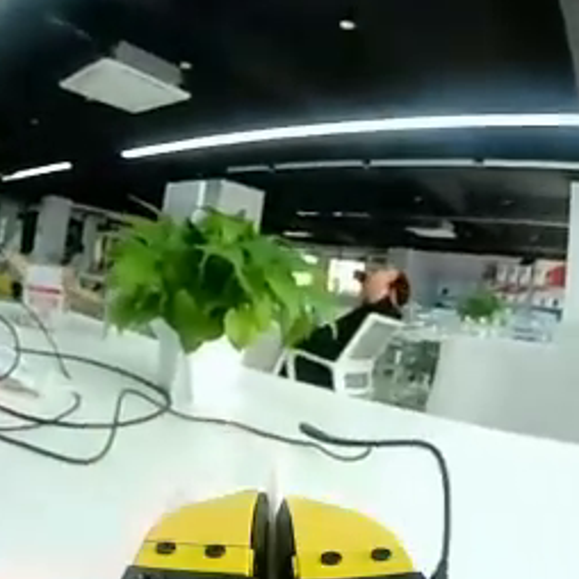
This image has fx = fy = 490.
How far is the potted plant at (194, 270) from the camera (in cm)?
73.5
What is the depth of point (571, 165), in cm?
426.6
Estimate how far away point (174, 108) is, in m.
4.469
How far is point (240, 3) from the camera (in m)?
2.855
